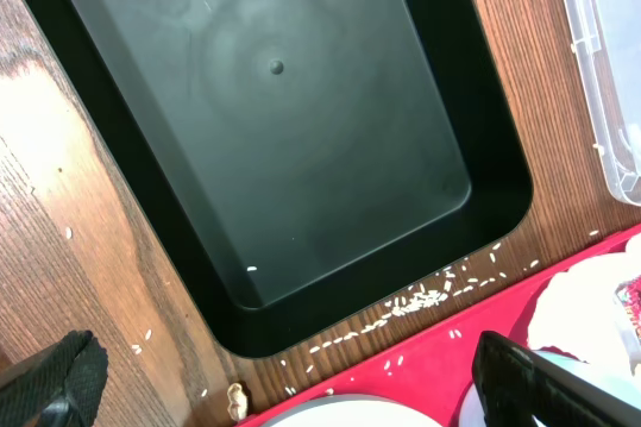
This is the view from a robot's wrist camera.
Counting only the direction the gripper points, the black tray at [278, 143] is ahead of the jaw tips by 147 millimeters.
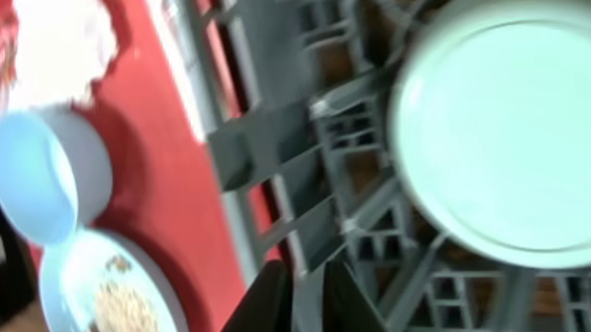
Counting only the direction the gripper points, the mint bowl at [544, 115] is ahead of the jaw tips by 79 millimeters.
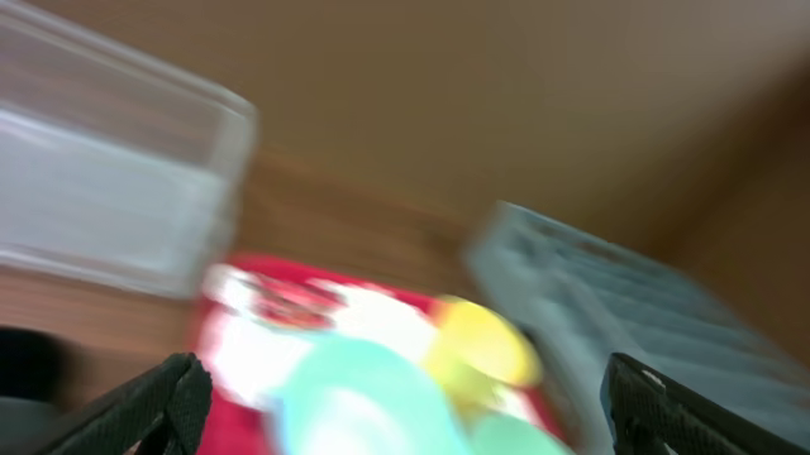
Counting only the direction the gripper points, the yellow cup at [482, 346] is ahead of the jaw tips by 193 millimeters.
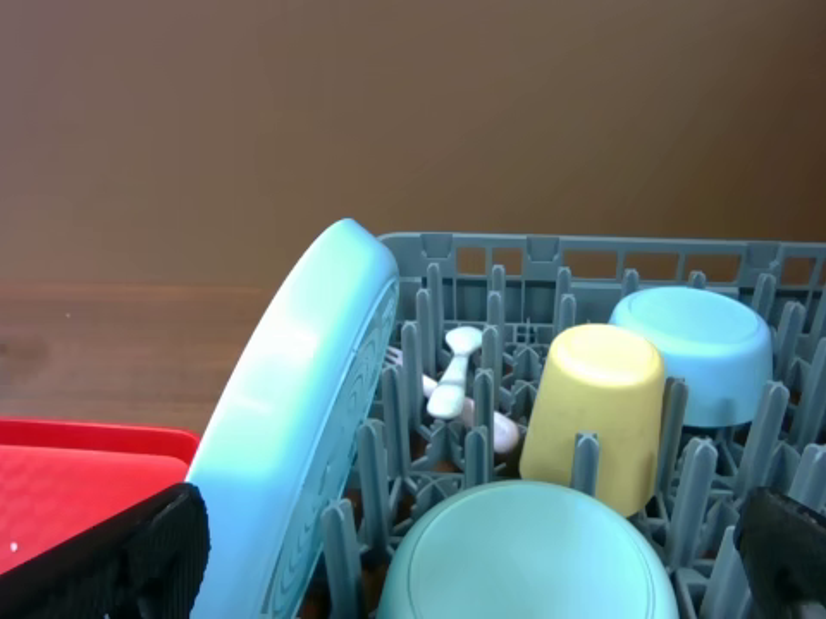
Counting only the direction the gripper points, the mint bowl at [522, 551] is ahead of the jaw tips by 67 millimeters.
